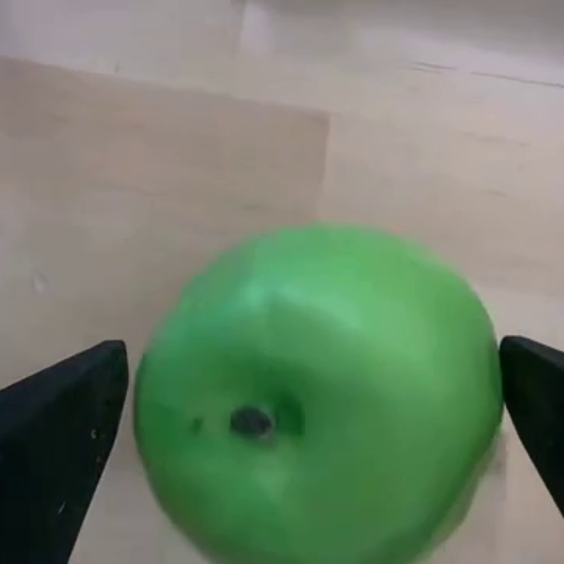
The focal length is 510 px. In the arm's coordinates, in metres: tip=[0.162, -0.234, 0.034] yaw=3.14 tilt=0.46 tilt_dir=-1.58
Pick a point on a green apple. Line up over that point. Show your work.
Green apple: at (320, 398)
Where the gripper would land: (326, 364)
Gap right in the picture ~ -0.003 m
Gap up in the picture ~ -0.004 m
Picture right, in the arm's axes = (cos(yaw), sin(yaw)) = (cos(3.14), sin(3.14)) = (-1.000, 0.002)
Picture up, in the arm's axes = (-sin(yaw), cos(yaw)) = (-0.002, -1.000)
Move = gap right * picture right + gap up * picture up = -0.003 * (-1.000, 0.002) + (-0.004) * (-0.002, -1.000) = (0.003, 0.004) m
New position = tip + move = (0.162, -0.234) + (0.003, 0.004) = (0.165, -0.230) m
Length of the move = sqrt(0.003**2 + 0.004**2) = 0.005 m
Lined up before moving (within 0.02 m)? 0.005 < 0.02, so yes
